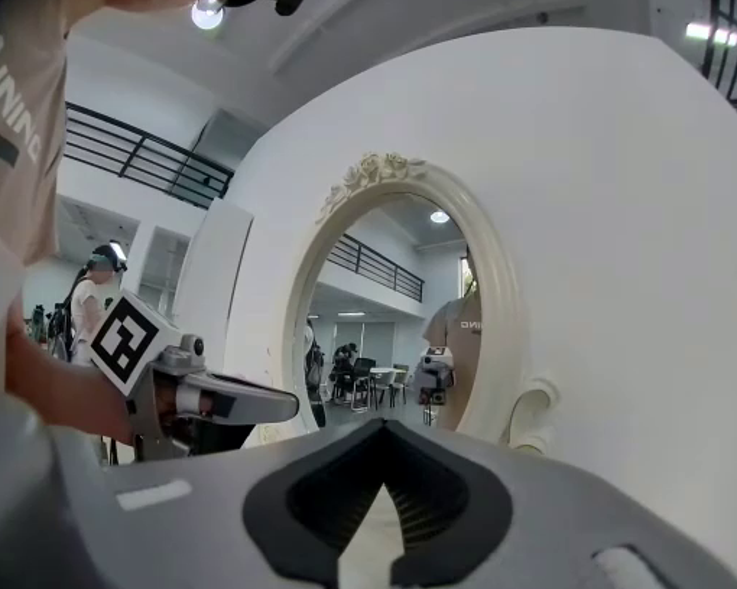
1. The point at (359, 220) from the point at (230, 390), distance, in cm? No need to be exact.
Approx. 42 cm.
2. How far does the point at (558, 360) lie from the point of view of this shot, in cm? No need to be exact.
Approx. 18 cm.
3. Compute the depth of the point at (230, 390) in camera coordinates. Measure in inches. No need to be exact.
Approx. 6 in.
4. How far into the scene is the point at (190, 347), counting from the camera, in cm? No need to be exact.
Approx. 19 cm.
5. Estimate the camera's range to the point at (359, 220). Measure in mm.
Approx. 487 mm.
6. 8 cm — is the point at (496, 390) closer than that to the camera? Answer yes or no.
No.
